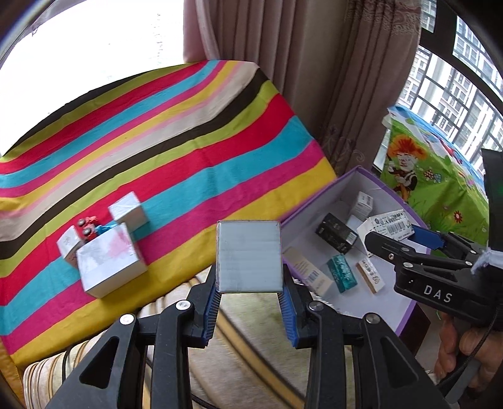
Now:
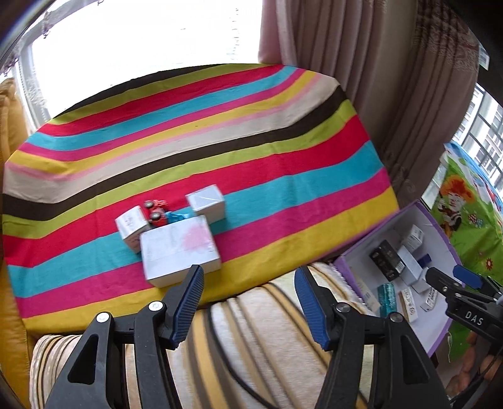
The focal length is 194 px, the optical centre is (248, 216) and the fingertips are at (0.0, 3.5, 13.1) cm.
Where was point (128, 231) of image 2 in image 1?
[67, 250]
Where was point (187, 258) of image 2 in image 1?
[113, 265]
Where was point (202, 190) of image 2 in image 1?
[122, 199]
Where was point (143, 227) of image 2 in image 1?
[77, 244]
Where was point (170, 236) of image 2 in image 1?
[98, 248]
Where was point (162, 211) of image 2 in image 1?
[92, 226]
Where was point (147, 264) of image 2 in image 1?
[84, 278]
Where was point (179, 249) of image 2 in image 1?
[106, 258]
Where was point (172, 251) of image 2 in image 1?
[100, 261]
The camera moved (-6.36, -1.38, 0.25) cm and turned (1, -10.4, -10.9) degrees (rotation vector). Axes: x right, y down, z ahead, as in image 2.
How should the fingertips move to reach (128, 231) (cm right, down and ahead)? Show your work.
Same point in image 1: (67, 250)
Lens distortion: too large to triangulate
Estimated depth ~ 20.8 cm
Right of the camera ~ -14.9 cm
Down from the camera ~ 1.9 cm
From the fingertips = (right, down, depth) - fingertips = (-14.9, 1.9, 20.8) - (0.0, 3.5, 13.1) = (-14.9, -1.6, 7.7) cm
Would the fingertips close on that exact spot? no
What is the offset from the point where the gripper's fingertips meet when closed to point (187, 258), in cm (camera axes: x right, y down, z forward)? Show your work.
Same point in image 1: (113, 265)
Lens distortion: too large to triangulate
Estimated depth ~ 20.2 cm
Right of the camera ~ -6.7 cm
Down from the camera ~ 4.6 cm
From the fingertips = (right, down, depth) - fingertips = (-6.7, 4.6, 20.2) - (0.0, 3.5, 13.1) = (-6.7, 1.1, 7.1) cm
Would the fingertips close on that exact spot? no
